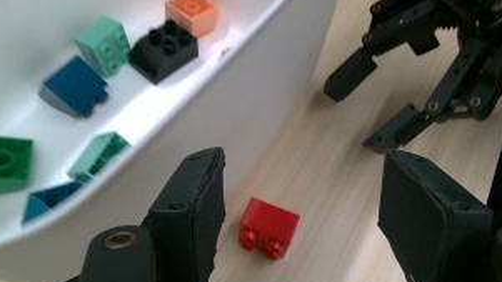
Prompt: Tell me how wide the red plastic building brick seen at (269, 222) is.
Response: about 3 centimetres

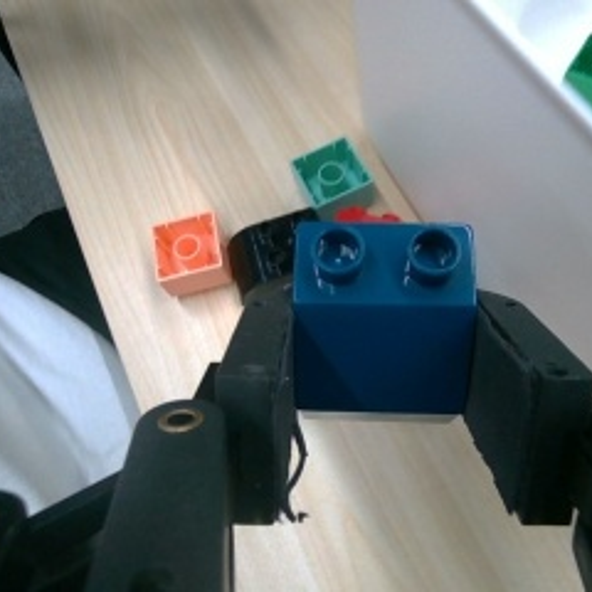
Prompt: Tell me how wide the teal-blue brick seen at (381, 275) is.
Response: about 3 centimetres

